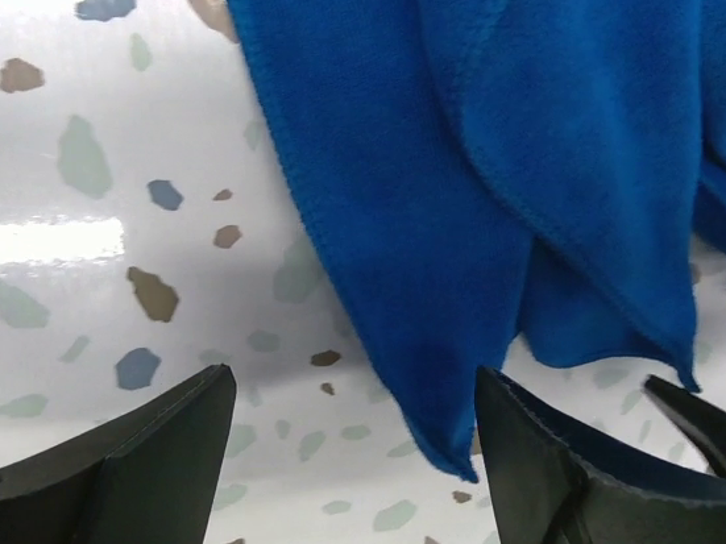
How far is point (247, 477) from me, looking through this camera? I'd estimate 18.7 cm.
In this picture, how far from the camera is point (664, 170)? 16.2 cm from the camera.
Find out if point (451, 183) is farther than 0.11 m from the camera yes
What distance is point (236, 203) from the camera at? Estimated at 15.4 cm.
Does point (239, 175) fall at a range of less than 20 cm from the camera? yes
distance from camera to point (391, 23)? 13.9 cm or so.
